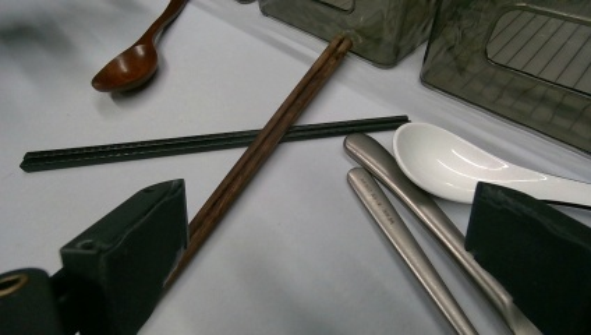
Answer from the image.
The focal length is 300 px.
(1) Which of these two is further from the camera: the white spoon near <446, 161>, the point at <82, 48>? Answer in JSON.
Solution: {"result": "point at <82, 48>"}
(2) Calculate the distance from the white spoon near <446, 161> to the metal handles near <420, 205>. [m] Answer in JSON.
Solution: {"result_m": 0.027}
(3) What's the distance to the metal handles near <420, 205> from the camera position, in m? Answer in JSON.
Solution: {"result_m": 0.144}
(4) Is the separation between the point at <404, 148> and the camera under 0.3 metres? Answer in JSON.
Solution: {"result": true}
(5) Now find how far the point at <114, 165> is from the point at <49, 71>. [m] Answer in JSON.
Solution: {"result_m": 0.147}
